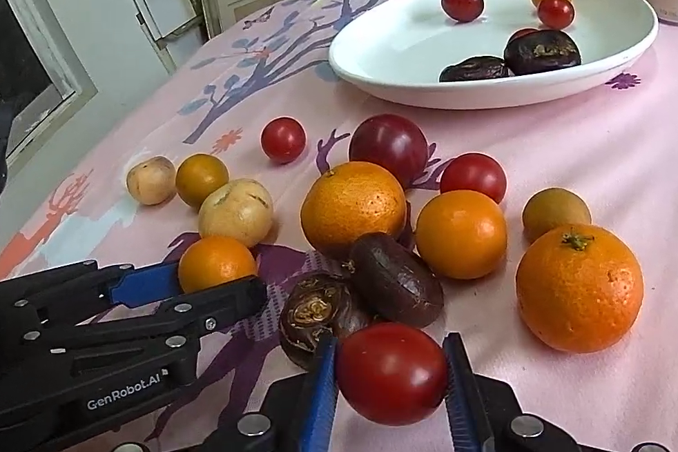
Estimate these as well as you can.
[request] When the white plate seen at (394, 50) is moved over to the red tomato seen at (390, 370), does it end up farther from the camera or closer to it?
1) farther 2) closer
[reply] 2
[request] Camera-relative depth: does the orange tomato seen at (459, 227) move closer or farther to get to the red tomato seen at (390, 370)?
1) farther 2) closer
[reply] 2
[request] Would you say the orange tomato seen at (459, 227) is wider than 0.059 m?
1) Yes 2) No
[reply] 2
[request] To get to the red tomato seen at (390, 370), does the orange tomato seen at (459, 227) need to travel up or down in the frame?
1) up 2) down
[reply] 2
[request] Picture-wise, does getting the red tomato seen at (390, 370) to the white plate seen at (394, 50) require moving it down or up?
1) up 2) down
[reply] 1
